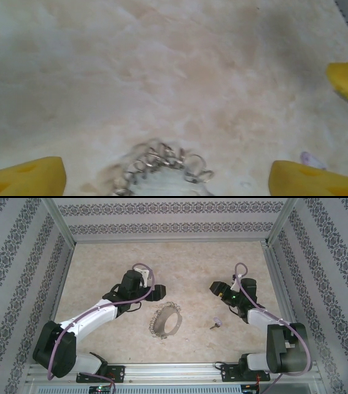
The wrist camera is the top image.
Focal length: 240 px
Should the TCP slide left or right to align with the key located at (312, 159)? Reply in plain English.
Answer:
Pretty sure it's right.
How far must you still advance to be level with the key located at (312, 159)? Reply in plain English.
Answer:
About 7.5 inches, forward only.
